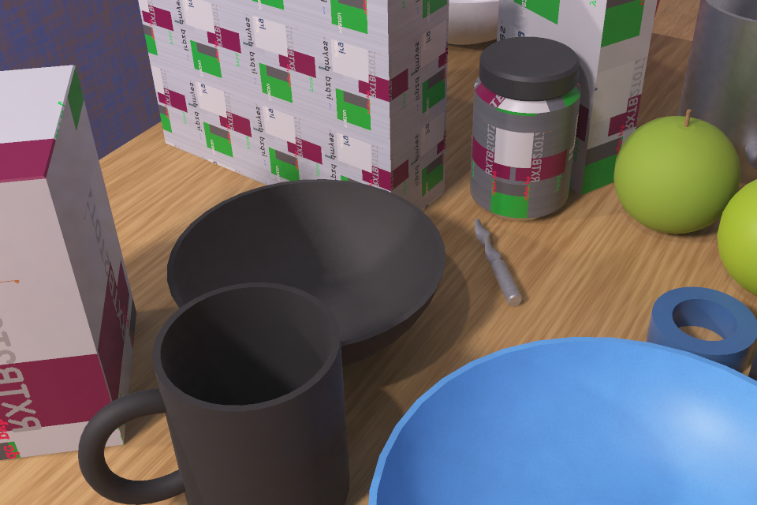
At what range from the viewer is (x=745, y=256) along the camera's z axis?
478 millimetres

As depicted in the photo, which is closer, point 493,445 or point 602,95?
point 493,445

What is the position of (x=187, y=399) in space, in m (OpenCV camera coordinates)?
(-0.070, 0.054, 0.337)

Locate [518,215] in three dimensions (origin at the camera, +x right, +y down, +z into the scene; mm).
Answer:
(86, -23, 561)

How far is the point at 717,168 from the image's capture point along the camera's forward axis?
0.513m

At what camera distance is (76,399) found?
16.20 inches

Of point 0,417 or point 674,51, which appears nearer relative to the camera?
point 0,417

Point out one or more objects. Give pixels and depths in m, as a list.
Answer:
- bowl (319, 255): 0.531 m
- mug (239, 368): 0.414 m

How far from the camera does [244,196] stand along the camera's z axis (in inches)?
20.43

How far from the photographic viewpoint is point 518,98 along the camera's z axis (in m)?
0.516

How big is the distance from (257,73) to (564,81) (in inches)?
7.24

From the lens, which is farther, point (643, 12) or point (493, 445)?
point (643, 12)

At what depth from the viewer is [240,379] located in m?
0.418

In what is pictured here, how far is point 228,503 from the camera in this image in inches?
14.41

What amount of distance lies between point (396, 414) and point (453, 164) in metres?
0.230

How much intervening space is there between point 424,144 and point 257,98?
109mm

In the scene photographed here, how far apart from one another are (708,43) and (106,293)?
0.388 meters

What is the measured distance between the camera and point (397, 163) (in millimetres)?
532
